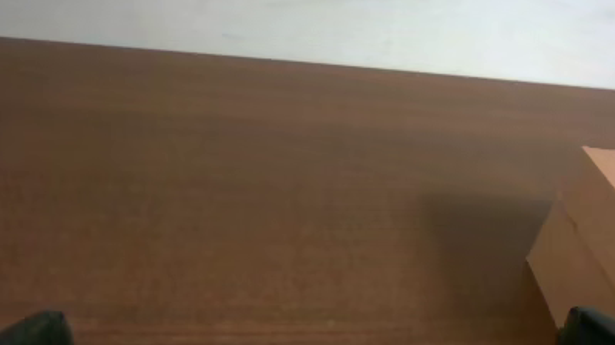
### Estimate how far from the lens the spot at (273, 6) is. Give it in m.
About 0.579m from the camera.

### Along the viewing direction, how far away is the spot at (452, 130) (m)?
About 0.513m from the camera.

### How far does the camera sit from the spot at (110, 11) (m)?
0.577m, roughly.

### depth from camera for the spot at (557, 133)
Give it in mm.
Its depth is about 534mm.

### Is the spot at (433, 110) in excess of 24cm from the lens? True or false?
True.

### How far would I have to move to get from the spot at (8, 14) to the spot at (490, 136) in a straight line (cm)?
They're about 55.6cm apart.

